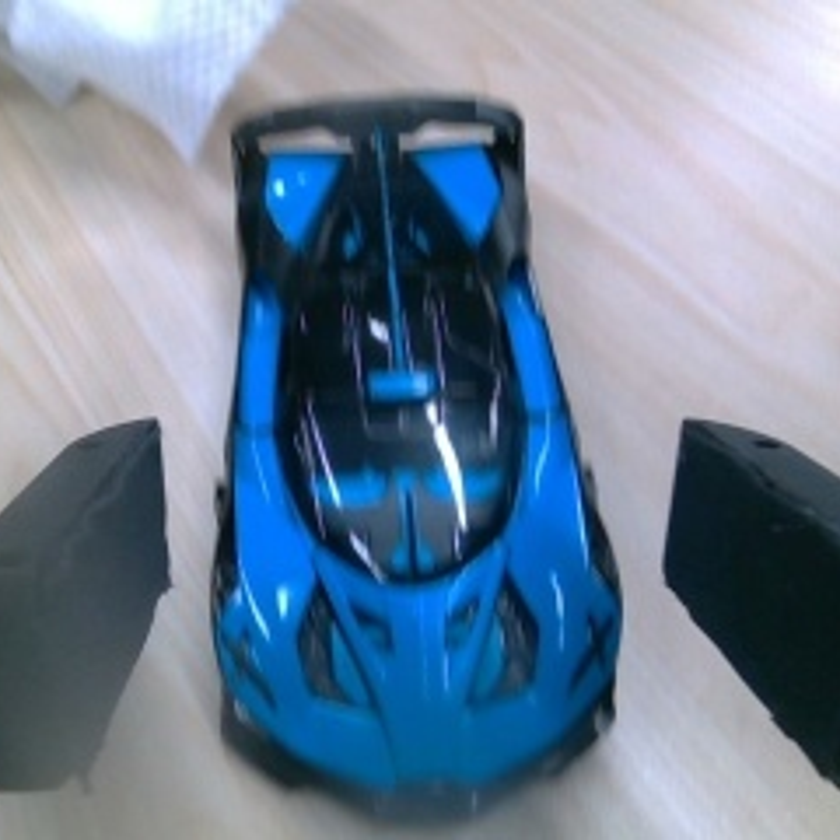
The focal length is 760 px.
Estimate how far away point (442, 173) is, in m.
0.169
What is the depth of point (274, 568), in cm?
12.4
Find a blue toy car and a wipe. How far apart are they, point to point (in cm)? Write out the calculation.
Blue toy car: pixel (418, 596), depth ~ 12.2 cm
Wipe: pixel (159, 54), depth ~ 18.8 cm
Difference across the image ~ 13.3 cm
Depth difference = 18.8 - 12.2 = 6.6 cm
Total distance = sqrt(difference across the image**2 + depth difference**2) = sqrt(13.3**2 + 6.6**2) = 14.8 cm
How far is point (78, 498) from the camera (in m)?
0.075
